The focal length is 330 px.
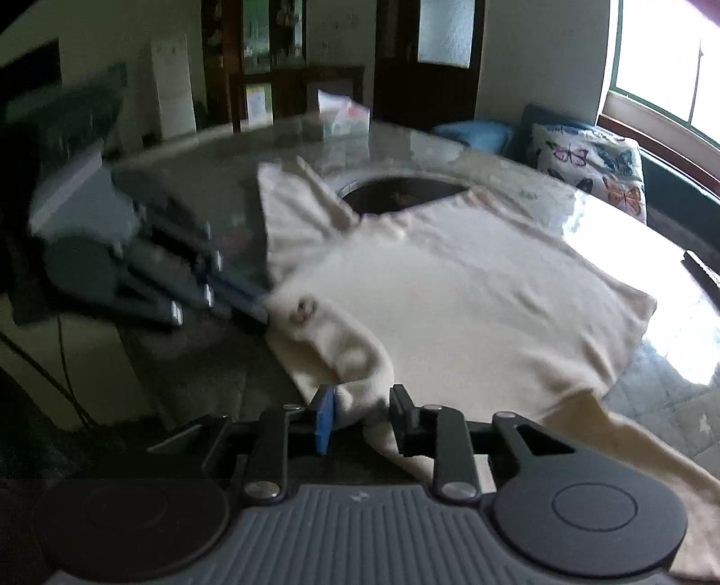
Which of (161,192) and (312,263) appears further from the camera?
(312,263)

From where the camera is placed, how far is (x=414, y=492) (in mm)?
55

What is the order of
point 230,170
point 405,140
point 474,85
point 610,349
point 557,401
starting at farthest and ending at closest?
point 474,85 > point 405,140 > point 230,170 > point 610,349 > point 557,401

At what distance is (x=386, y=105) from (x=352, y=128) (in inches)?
83.16

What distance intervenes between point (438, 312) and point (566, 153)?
150.1cm

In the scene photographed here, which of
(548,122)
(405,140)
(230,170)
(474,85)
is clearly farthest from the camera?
(474,85)

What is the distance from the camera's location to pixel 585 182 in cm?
116.0

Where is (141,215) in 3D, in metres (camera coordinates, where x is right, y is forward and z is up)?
(-0.141, 0.177, 0.062)

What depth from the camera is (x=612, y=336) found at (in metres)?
0.234

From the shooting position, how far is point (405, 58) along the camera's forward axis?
2094mm

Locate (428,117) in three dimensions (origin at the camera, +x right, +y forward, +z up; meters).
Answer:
(0.517, 2.194, 1.470)

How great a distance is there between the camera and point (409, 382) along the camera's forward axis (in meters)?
0.203

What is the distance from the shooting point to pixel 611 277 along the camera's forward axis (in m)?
0.295

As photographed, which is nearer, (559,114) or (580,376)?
(580,376)

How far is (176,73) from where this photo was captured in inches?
112.54

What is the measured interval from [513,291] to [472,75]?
211.7cm

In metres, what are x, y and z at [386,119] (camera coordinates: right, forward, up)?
(0.210, 2.382, 1.553)

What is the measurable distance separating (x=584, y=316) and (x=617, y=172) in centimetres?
146.7

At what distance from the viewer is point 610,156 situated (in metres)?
1.127

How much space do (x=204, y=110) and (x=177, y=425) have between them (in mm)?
5008

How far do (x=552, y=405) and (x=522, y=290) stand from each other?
12.4 centimetres

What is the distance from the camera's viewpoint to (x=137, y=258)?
158 millimetres

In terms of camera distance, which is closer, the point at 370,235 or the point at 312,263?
the point at 312,263
